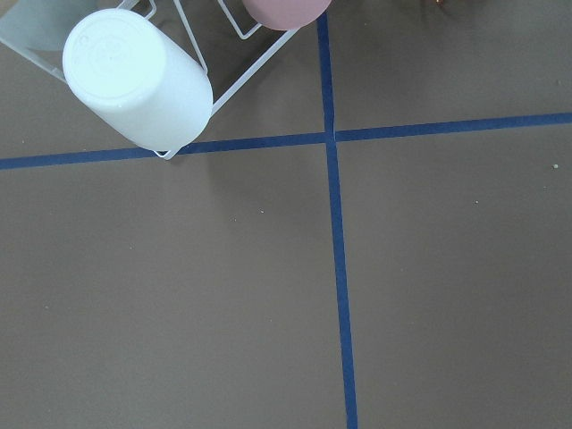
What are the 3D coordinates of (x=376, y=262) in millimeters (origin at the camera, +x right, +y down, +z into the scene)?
(82, 41, 380)

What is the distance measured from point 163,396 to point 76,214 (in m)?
0.189

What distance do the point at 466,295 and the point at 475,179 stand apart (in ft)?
0.346

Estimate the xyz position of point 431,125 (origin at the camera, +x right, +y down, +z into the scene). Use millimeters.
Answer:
(132, -83, 379)

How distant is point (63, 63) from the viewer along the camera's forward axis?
0.228 meters

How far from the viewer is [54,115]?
0.397 meters

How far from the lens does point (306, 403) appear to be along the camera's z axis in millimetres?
381

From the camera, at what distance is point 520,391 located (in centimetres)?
37.2

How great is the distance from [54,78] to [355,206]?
0.311 m

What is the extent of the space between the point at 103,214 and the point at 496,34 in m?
0.399

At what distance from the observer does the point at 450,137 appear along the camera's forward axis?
378mm

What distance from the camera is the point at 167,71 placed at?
234mm

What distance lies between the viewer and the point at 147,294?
15.35 inches

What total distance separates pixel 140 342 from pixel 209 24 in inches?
12.01

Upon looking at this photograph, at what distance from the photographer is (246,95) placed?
38.8 cm

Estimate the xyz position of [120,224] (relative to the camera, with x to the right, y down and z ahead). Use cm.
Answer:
(-15.7, 0.7, 39.2)

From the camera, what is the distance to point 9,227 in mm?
397

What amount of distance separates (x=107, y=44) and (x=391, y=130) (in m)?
0.248
